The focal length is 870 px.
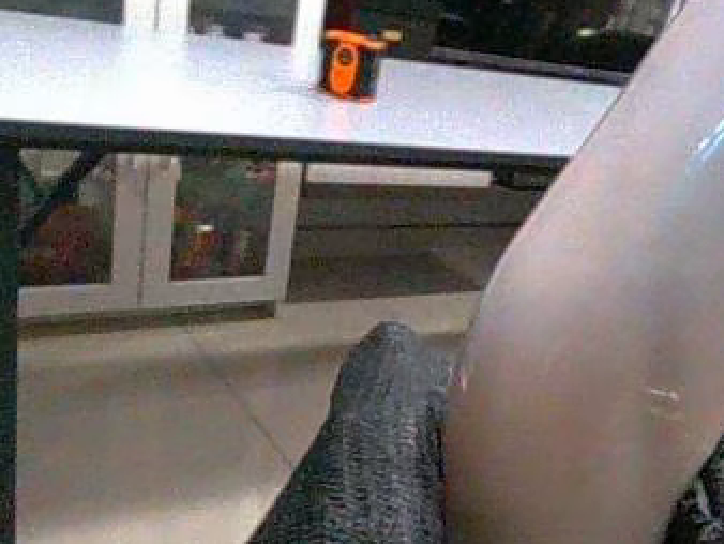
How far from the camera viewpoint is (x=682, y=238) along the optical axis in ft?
0.200

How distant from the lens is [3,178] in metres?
0.839

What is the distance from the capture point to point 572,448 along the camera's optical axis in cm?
6.4

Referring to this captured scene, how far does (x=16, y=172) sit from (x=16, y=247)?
75 millimetres

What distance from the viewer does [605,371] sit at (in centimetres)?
6.2

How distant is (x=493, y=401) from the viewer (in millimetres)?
67

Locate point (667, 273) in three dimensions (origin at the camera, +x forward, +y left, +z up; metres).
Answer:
(0.061, -0.022, 0.000)

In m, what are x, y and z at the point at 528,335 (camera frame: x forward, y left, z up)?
(0.065, -0.013, -0.005)

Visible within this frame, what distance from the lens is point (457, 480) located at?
2.73 inches

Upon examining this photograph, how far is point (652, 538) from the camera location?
0.214 ft

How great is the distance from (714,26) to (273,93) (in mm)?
1021

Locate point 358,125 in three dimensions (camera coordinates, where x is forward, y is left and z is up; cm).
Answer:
(97.9, 0.2, 16.2)

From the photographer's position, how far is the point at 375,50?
109.6 cm

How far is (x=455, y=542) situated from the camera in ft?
0.229
